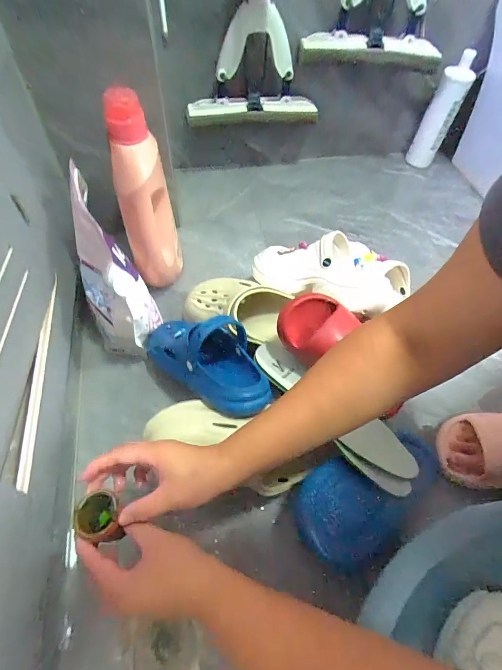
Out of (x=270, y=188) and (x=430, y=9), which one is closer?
(x=430, y=9)

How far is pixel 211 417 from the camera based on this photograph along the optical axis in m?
0.469

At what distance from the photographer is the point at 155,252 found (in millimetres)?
656

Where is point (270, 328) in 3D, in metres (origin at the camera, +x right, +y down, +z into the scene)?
(0.034, -0.011, 0.609)

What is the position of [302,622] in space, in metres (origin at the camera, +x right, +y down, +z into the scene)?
(0.039, 0.218, 0.266)

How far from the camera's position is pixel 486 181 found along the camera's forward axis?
985mm

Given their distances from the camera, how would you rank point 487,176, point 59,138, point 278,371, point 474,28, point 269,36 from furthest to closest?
1. point 487,176
2. point 474,28
3. point 269,36
4. point 59,138
5. point 278,371

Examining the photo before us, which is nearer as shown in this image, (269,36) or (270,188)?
(269,36)

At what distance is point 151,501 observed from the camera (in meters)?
0.336

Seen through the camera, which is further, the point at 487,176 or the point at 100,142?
the point at 487,176

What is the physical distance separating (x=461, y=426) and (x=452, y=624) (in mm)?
268

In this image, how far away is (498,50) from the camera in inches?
33.50

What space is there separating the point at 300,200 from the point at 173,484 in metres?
0.904

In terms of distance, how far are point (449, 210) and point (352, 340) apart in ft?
2.574

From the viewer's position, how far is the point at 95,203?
0.702m

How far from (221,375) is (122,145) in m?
0.401

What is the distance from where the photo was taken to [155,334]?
60.4 cm

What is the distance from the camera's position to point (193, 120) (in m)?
0.880

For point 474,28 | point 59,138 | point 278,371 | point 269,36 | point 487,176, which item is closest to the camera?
point 278,371

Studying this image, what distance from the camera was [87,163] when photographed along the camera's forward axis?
0.621 m

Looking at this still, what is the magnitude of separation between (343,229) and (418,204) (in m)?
0.258

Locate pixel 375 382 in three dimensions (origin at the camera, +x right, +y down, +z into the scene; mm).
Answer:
(121, 46, 343)

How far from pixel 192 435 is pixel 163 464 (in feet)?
0.353
